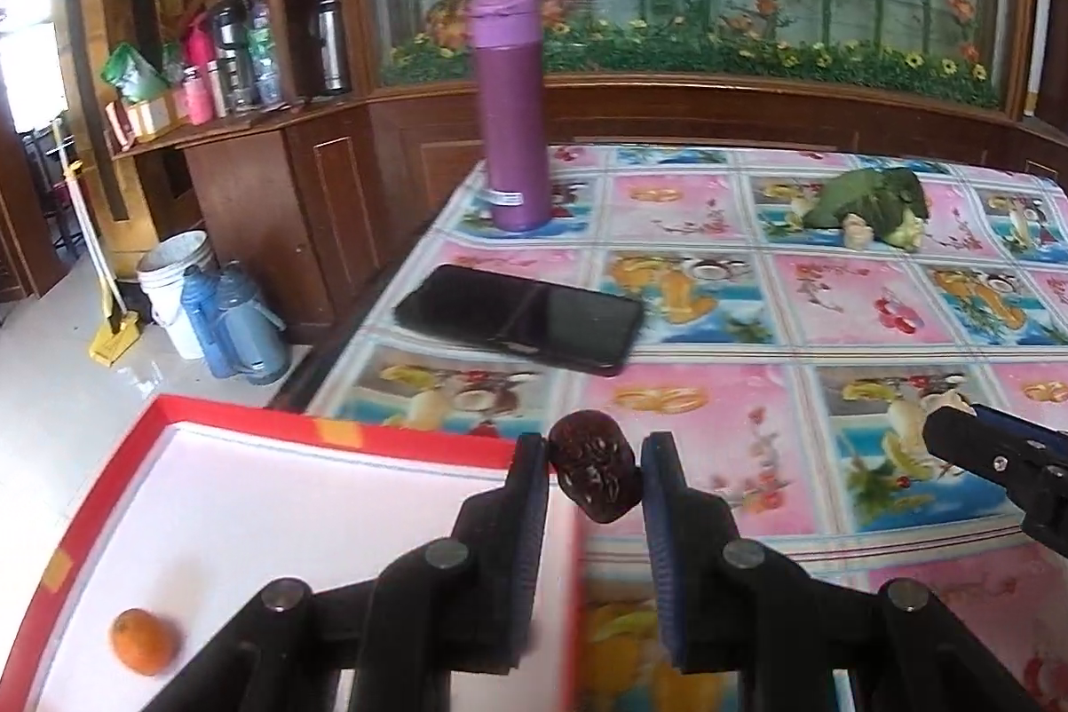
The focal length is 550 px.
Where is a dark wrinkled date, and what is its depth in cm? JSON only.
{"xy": [597, 478], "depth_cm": 12.0}
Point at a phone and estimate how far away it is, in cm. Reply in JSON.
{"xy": [521, 319], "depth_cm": 36.9}
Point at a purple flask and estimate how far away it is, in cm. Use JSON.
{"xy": [512, 114], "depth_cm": 45.4}
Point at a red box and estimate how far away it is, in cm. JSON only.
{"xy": [415, 443], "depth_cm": 25.5}
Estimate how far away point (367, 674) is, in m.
0.049
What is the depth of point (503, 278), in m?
0.410
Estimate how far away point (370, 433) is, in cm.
25.4
